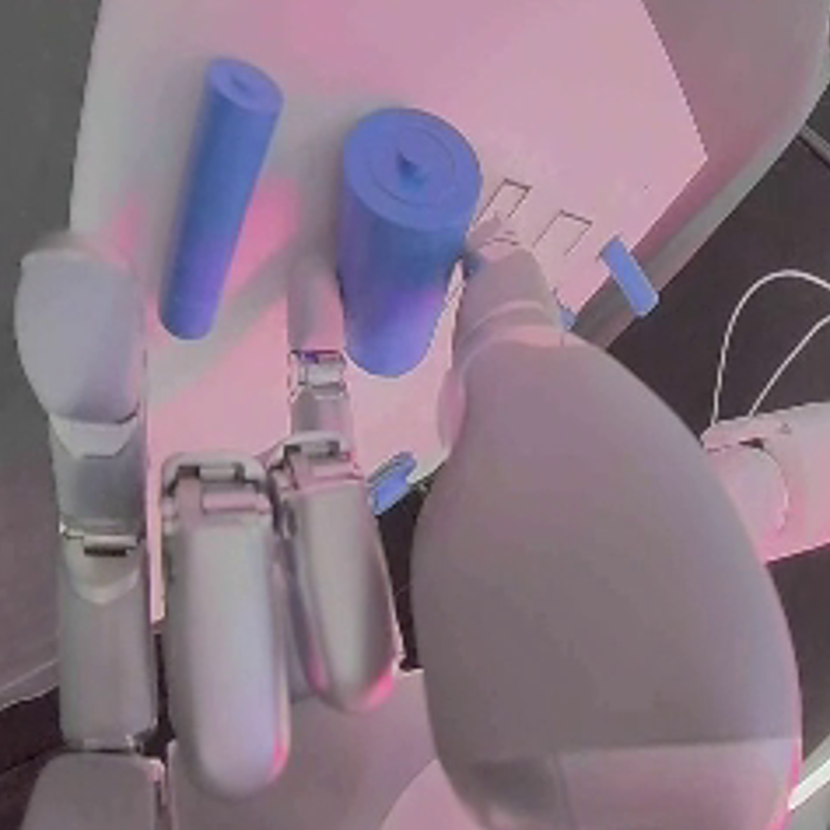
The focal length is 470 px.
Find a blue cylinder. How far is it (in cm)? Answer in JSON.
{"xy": [236, 106], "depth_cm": 6.7}
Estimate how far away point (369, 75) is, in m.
0.09
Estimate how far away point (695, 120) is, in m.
0.23
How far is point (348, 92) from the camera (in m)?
0.09
